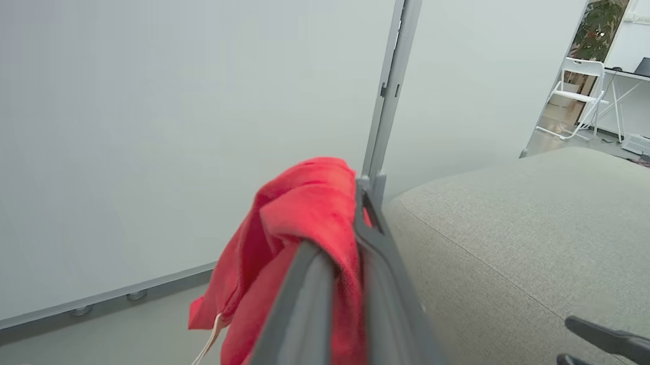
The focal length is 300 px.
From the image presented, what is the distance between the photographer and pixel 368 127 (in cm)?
78.0

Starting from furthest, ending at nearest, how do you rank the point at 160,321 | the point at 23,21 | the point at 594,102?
the point at 594,102 → the point at 160,321 → the point at 23,21

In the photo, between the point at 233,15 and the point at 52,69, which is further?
the point at 233,15

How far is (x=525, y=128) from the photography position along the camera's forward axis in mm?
1284

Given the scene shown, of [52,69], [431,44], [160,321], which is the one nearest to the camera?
[52,69]

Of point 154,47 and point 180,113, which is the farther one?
point 180,113

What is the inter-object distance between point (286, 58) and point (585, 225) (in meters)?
0.616

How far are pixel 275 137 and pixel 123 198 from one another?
0.297 metres

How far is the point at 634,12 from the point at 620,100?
2.808 feet

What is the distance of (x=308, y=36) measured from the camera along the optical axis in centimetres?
57.6

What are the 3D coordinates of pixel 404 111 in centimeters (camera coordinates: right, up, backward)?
(22.3, 19.9, -82.0)

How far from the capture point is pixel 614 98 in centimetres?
285.1

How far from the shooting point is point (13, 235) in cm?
46.6

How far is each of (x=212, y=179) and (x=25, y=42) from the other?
0.333 metres

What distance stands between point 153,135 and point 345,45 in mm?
415

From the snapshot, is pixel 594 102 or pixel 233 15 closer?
pixel 233 15

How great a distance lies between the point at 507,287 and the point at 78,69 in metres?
0.670

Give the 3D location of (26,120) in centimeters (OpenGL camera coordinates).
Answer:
(-41.5, 8.6, -41.1)

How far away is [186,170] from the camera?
0.571 metres

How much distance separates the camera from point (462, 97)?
931mm

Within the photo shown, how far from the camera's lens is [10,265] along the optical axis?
1.583 feet

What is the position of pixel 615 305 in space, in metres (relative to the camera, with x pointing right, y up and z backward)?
(0.365, -0.156, -0.349)

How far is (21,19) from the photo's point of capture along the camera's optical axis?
14.10 inches
